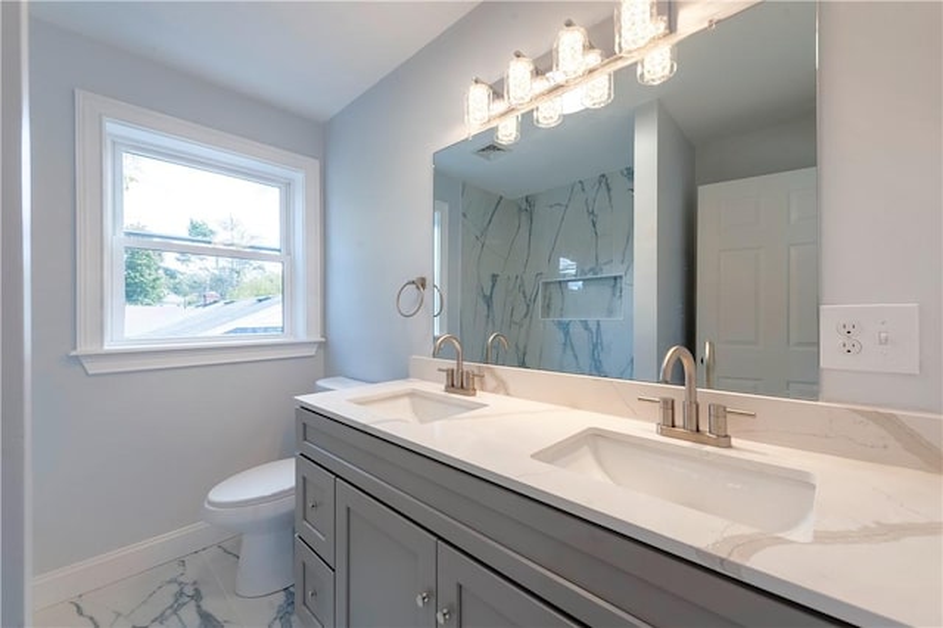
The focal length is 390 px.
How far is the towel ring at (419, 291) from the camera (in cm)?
175.7
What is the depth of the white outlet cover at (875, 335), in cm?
79.5
